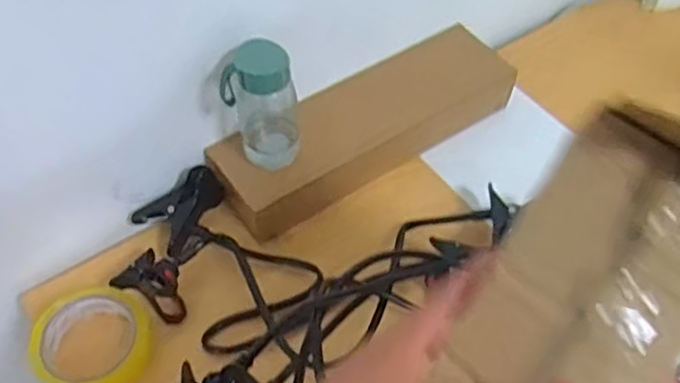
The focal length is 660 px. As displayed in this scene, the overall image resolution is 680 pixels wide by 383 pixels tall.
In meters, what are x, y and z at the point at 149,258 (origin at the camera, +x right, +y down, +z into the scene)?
(-0.214, 0.076, 0.745)

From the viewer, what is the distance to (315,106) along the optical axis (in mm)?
841

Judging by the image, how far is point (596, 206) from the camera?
34.6 centimetres

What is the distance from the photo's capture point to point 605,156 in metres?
0.35

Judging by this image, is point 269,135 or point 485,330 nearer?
point 485,330

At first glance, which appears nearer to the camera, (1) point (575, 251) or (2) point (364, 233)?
(1) point (575, 251)

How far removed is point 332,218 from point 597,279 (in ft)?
1.71

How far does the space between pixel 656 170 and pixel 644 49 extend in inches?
30.71

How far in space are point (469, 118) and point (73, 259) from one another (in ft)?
1.76

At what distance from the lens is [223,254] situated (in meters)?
0.76

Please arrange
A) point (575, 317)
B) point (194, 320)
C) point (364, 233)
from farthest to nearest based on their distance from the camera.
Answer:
point (364, 233) > point (194, 320) > point (575, 317)

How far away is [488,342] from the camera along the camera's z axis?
35.0 centimetres

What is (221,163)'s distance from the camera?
79.3cm

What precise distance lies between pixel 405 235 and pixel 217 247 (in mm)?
220

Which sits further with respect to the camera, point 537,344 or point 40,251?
point 40,251

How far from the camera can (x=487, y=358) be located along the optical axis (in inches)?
13.70

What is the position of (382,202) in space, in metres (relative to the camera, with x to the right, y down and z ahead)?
(0.055, 0.015, 0.850)

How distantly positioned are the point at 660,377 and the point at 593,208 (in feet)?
0.31

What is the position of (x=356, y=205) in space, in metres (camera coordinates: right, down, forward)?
(0.022, 0.018, 0.846)

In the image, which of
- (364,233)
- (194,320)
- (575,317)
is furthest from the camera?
(364,233)

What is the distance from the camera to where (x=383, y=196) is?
0.85 metres

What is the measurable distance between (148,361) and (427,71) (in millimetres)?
495

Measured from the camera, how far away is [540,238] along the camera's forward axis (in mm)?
352
